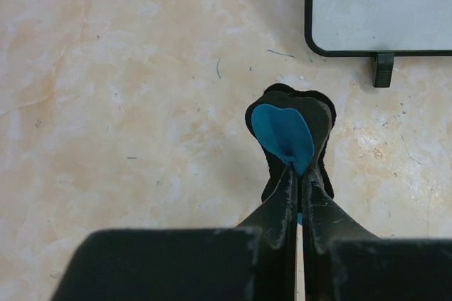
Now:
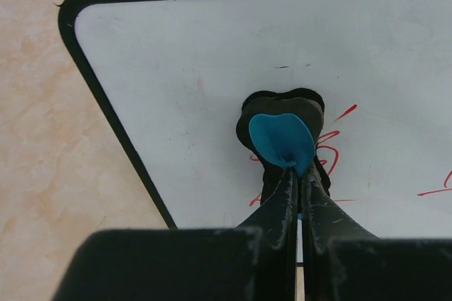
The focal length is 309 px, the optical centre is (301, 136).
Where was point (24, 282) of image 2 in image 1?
[133, 16]
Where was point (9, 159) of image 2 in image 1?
out of view
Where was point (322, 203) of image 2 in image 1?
on the gripper
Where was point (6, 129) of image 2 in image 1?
out of view
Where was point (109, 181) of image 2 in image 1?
out of view
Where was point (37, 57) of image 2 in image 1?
out of view
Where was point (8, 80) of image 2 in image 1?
out of view
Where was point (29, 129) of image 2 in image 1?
out of view
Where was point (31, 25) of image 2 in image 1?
out of view
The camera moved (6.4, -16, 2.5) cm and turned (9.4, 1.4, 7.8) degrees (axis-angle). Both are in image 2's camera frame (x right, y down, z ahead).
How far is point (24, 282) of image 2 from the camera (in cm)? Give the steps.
In image 1: (133, 16)
Lens distortion: small
Corrected for the turn = (133, 16) rotated by (-9.4, -1.4, -7.8) degrees = (119, 93)
Disparity in y = 93 - 282 = -189 px
Pixels from centre = 93 - 136 = -43 px
Depth = (focal length * move down - pixels from centre * move ahead) / disparity = (309 * (-16) - (-43) * 2.5) / (-189) = (-4944 - (-107.5)) / (-189) = -4836.5 / (-189) = 25.6 cm
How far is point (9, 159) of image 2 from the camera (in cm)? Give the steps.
In image 1: out of view, so can't triangulate
Depth by eye: about 28.1 cm
